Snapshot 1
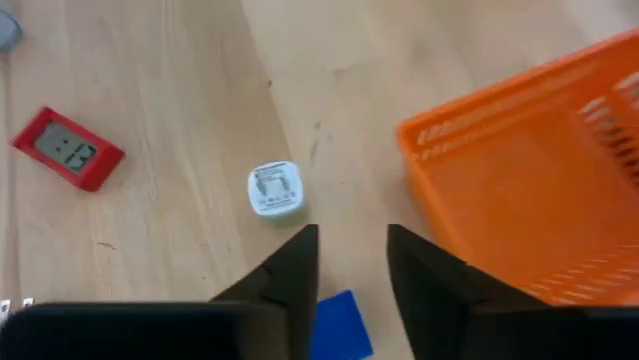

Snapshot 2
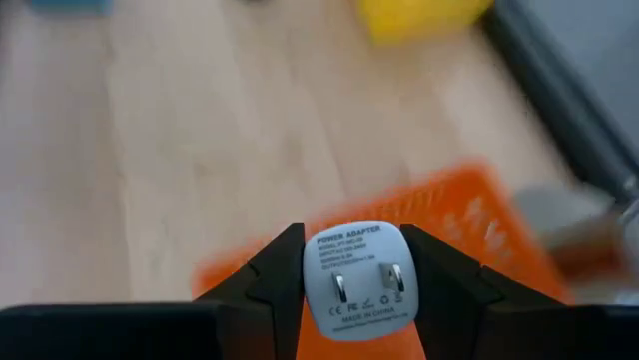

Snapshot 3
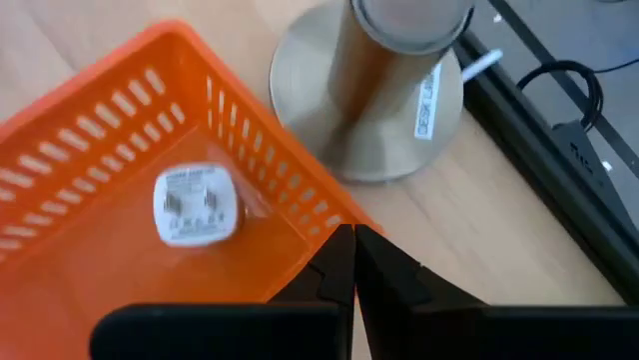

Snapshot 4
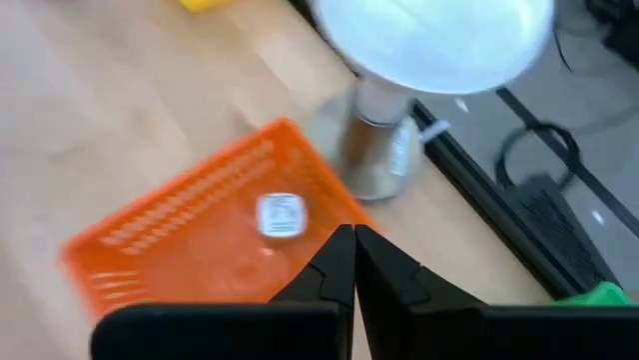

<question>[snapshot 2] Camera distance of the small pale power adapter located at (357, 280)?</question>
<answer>Around 0.085 m.</answer>
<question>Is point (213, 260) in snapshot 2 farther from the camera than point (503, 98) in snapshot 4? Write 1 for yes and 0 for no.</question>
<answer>0</answer>
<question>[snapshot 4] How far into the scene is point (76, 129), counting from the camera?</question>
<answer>Around 0.247 m.</answer>
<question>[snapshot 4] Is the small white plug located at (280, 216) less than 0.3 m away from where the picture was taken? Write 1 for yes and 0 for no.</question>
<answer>1</answer>
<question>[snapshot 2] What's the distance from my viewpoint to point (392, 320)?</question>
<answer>Around 0.084 m.</answer>
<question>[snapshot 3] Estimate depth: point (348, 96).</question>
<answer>Around 0.138 m.</answer>
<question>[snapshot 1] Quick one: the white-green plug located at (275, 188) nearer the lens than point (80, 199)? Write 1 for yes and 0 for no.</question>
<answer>1</answer>
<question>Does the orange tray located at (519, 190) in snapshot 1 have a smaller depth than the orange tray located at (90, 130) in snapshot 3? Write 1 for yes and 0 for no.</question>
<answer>0</answer>
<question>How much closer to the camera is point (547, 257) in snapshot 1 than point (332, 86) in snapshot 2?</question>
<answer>0.053 m.</answer>
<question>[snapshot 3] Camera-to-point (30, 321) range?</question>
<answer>Around 0.135 m.</answer>
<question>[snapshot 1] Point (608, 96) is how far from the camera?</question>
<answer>Around 0.192 m.</answer>
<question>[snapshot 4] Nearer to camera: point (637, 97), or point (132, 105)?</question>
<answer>Point (132, 105).</answer>
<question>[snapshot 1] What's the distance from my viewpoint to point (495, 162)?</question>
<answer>Around 0.209 m.</answer>
